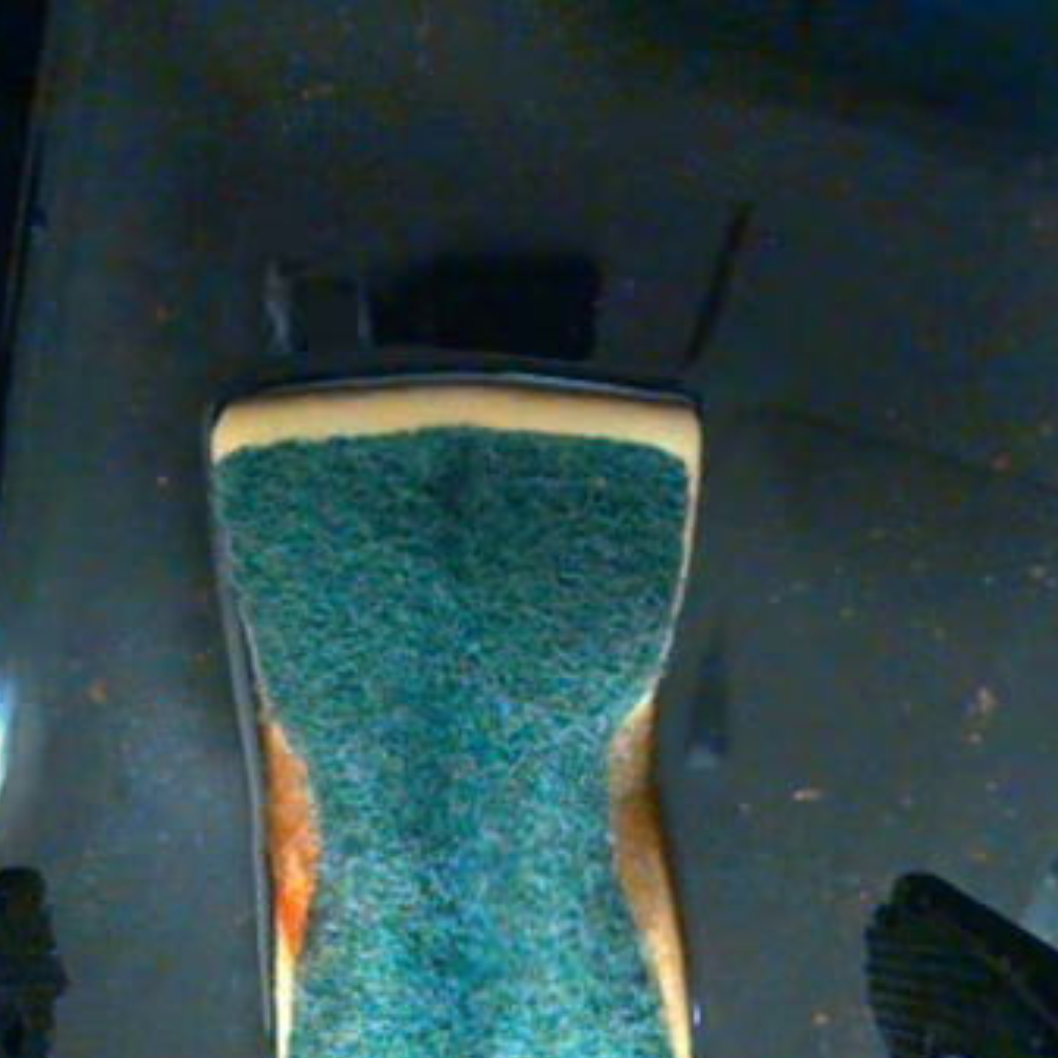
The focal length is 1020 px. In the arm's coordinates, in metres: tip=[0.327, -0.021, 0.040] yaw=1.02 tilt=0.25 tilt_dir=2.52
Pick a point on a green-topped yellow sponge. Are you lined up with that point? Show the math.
Green-topped yellow sponge: at (459, 755)
Where the gripper would land: (454, 839)
Gap right in the image ≈ 0.001 m
Gap up in the image ≈ 0.010 m
Image right, in the arm's axes = (cos(yaw), sin(yaw)) = (cos(1.02), sin(1.02)) = (0.523, 0.852)
Image up, in the arm's axes = (-sin(yaw), cos(yaw)) = (-0.852, 0.523)
Move = gap right × image right + gap up × image up = 0.001 × (0.523, 0.852) + 0.010 × (-0.852, 0.523) = (-0.008, 0.006) m
New position = tip + move = (0.327, -0.021) + (-0.008, 0.006) = (0.319, -0.015) m
Distance to move = √((-0.008)² + 0.006²) = 0.010 m
Lined up (within 0.02 m)? 0.010 < 0.02, so yes
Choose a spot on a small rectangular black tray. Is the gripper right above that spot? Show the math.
Small rectangular black tray: at (962, 566)
Where the gripper would land: (454, 839)
Gap right in the image ≈ 0.070 m
Gap up in the image ≈ 0.025 m
Image right, in the arm's axes = (cos(yaw), sin(yaw)) = (cos(1.02), sin(1.02)) = (0.523, 0.852)
Image up, in the arm's axes = (-sin(yaw), cos(yaw)) = (-0.852, 0.523)
Move = gap right × image right + gap up × image up = 0.070 × (0.523, 0.852) + 0.025 × (-0.852, 0.523) = (0.015, 0.073) m
New position = tip + move = (0.327, -0.021) + (0.015, 0.073) = (0.342, 0.052) m
Distance to move = √(0.015² + 0.073²) = 0.075 m
Lined up (within 0.02 m)? 0.075 ≥ 0.02, so no
